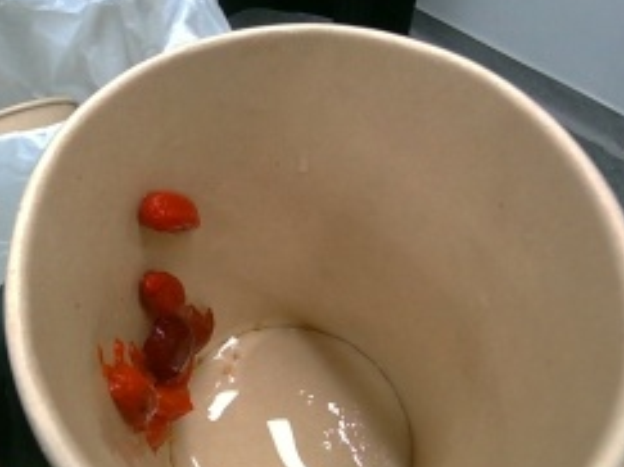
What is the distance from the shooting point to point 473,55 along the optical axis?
70.12 inches

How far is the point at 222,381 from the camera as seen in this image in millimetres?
156

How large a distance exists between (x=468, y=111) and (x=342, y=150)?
1.14 inches

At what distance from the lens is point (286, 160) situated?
4.74 inches

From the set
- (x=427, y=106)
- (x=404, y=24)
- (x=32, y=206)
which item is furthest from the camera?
(x=404, y=24)

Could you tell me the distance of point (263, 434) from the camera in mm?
145

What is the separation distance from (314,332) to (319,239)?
1.54 inches

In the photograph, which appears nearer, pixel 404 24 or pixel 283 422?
pixel 283 422

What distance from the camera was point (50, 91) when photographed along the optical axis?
38.0 cm

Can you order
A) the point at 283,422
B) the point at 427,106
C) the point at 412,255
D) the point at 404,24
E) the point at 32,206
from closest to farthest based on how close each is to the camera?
1. the point at 32,206
2. the point at 427,106
3. the point at 412,255
4. the point at 283,422
5. the point at 404,24

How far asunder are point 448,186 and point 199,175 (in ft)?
0.158

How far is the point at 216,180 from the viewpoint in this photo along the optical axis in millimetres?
118

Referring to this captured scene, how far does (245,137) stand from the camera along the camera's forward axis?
11.1 cm

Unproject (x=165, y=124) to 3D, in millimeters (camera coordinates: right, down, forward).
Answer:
(-25, -19, 93)

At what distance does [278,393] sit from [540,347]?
0.278ft

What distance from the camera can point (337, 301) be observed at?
0.163 m

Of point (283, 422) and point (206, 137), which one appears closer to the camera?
point (206, 137)

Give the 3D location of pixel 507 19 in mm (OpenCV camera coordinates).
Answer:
(543, -606, 1637)

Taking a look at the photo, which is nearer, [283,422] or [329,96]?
[329,96]

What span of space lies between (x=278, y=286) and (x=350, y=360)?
31 millimetres

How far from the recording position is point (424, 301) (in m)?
0.131

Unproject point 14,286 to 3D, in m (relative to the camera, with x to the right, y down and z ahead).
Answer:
(-0.035, 0.006, 0.062)
